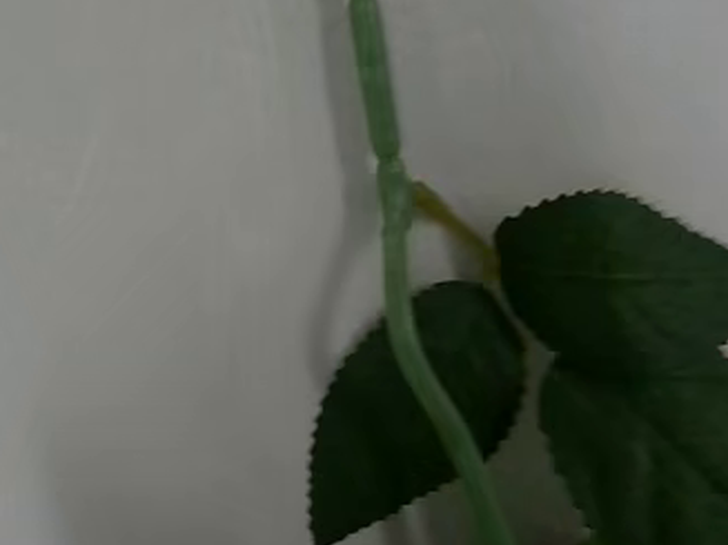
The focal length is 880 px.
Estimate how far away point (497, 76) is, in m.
0.169
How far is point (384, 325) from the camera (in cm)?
16.9
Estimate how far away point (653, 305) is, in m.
0.160
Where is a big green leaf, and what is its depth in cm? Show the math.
Location: (599, 281)
Opposite edges: (582, 363), (662, 213)
Size in the image = √((662 − 582)² + (363 − 213)²) = 170 px
True size ≈ 3.3 cm
Depth = focal length × true size / size in the image = 880 × 3.3 / 170 = 17.1 cm
